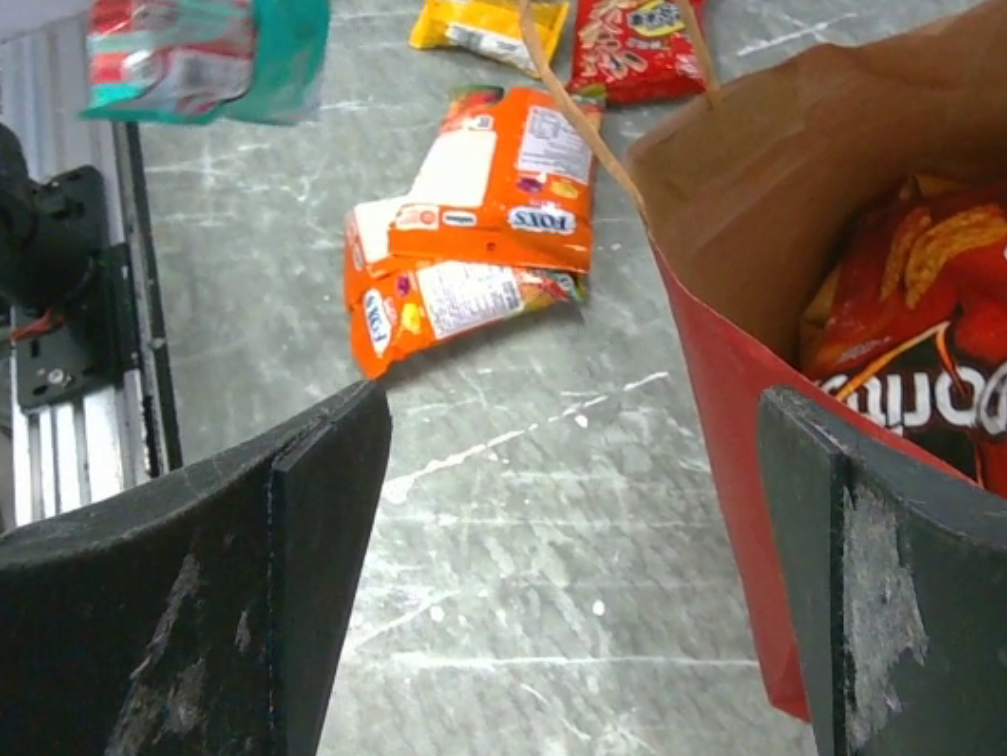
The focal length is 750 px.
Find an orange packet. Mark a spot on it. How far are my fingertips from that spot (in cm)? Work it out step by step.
Where the fingertips would meet: at (585, 390), depth ~ 14.9 cm
Orange packet: at (500, 196), depth ~ 49.4 cm
Forward = object depth - fingertip depth = 49.4 - 14.9 = 34.5 cm
Right of the fingertips ~ -6.3 cm
Down from the fingertips ~ -8.9 cm
Total distance = sqrt(forward**2 + right**2 + down**2) = sqrt(34.5**2 + (-6.3)**2 + (-8.9)**2) = 36.2 cm
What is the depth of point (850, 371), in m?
0.343
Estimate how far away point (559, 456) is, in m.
0.468
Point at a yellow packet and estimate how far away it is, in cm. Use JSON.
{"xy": [479, 25], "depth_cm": 60.1}
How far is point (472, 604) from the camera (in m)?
0.434
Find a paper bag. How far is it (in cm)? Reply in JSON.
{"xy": [749, 183], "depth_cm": 34.5}
